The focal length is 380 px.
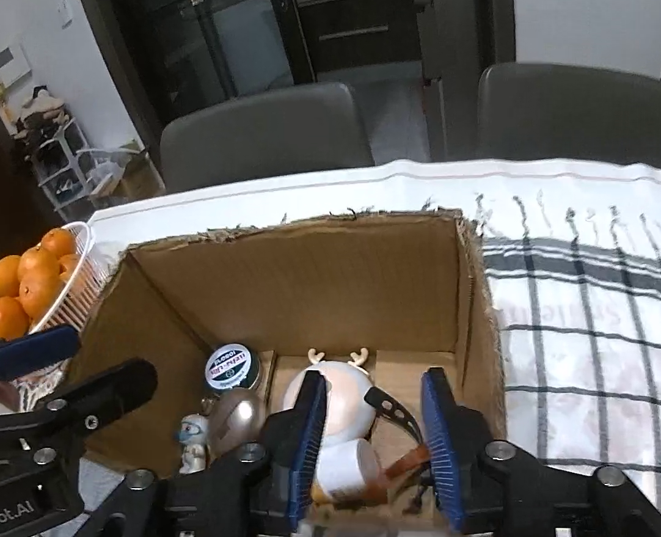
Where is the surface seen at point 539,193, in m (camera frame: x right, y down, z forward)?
(0.249, -0.093, 0.398)

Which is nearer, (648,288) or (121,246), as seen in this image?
(648,288)

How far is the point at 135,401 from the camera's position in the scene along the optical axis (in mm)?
127

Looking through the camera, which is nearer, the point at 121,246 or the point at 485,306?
the point at 485,306

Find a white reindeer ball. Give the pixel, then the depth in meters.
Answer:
(345, 401), 0.250 meters

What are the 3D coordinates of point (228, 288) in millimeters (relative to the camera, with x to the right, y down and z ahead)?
(-73, 13, 261)

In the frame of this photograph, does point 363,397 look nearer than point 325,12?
Yes

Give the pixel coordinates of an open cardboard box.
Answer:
(305, 259)

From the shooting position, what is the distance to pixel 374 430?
25.6 centimetres

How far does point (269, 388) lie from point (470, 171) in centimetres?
36.1

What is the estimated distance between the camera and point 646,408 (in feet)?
0.667

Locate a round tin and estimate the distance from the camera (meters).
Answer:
(231,367), 0.296 meters

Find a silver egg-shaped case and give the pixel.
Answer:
[234, 423]

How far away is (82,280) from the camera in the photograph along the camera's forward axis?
42.6cm

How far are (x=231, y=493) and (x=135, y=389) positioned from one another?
0.273 feet

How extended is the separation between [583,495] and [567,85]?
0.566 meters

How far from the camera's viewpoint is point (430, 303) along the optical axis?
0.243 m

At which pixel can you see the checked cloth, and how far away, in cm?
(641, 352), 23.6 cm

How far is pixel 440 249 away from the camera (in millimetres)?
206

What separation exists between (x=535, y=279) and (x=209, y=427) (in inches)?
12.46

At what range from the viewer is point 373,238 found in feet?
0.680

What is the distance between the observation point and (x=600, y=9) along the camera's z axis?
29.80 inches
